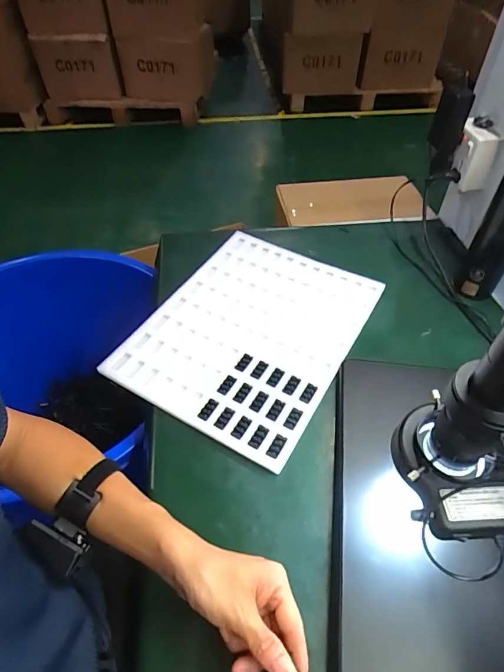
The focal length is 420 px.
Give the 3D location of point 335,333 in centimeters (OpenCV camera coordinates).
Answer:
(12.7, -0.4, 63.7)

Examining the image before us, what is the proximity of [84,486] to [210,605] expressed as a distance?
16.6cm

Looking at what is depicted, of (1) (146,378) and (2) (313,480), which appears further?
(1) (146,378)

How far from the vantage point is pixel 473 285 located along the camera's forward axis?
67.7 centimetres

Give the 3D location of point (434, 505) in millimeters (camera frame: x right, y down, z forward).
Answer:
(149, 139, 339)

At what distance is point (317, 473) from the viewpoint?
19.98 inches

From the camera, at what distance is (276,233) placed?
33.54 inches

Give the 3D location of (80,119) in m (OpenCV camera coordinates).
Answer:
(-0.935, -1.179, 2.277)

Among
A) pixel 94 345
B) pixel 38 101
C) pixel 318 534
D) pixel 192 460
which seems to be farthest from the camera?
pixel 38 101

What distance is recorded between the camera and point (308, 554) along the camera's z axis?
0.449 metres

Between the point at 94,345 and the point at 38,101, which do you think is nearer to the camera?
the point at 94,345

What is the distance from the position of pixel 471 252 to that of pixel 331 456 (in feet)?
1.443

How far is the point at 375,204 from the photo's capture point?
1.102m

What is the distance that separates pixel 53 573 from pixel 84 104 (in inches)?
100.47

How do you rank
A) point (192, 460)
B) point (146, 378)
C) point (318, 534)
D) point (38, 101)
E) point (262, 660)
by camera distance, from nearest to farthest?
point (262, 660), point (318, 534), point (192, 460), point (146, 378), point (38, 101)

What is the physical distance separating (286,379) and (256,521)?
19.3cm

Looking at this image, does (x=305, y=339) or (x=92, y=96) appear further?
(x=92, y=96)

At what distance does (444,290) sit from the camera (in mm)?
714

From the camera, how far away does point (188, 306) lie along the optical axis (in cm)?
68.0

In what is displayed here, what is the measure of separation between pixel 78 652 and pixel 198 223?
1836 mm

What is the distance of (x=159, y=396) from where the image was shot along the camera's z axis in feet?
1.856

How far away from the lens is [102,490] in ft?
1.342

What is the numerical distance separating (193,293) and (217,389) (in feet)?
0.644
